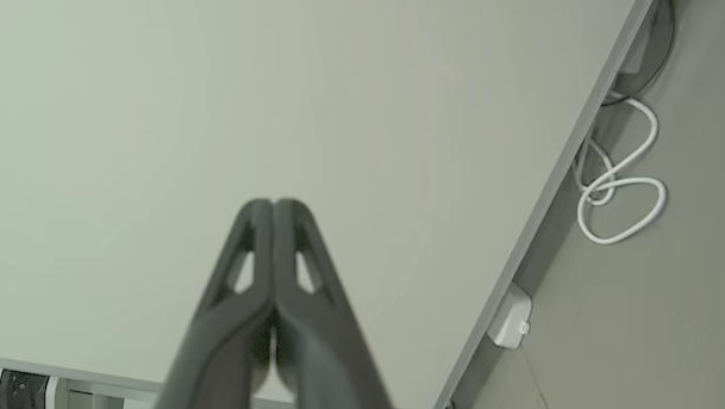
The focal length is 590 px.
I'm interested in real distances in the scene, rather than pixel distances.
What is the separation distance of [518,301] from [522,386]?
134 millimetres

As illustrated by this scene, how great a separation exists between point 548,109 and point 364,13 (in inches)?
10.87

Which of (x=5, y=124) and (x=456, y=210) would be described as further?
(x=456, y=210)

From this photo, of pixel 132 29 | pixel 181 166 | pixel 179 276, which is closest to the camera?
pixel 132 29

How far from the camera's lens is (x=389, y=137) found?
30.77 inches

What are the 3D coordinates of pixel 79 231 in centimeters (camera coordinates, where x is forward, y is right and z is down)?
(79.1, -40.7, 4.0)

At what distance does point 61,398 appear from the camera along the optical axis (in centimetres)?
103.1

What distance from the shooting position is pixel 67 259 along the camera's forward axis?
81.3cm

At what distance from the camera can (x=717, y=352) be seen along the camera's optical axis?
0.649 m

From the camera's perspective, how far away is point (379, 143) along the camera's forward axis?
0.785m

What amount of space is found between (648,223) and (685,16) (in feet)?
0.861

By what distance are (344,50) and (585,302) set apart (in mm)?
487

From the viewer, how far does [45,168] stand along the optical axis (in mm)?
733

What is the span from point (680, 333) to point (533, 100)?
318 mm

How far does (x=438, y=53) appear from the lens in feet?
2.394

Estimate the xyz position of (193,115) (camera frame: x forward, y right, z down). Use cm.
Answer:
(72.4, -21.7, -11.4)

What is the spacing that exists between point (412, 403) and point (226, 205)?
0.521 meters

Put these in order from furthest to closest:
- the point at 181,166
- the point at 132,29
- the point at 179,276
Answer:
1. the point at 179,276
2. the point at 181,166
3. the point at 132,29

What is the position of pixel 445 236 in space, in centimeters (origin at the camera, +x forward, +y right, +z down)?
(88.2, 11.8, 4.7)

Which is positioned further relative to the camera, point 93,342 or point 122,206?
point 93,342

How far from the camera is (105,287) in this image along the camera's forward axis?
851mm

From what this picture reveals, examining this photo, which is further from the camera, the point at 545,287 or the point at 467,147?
the point at 545,287

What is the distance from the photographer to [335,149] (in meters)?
0.780
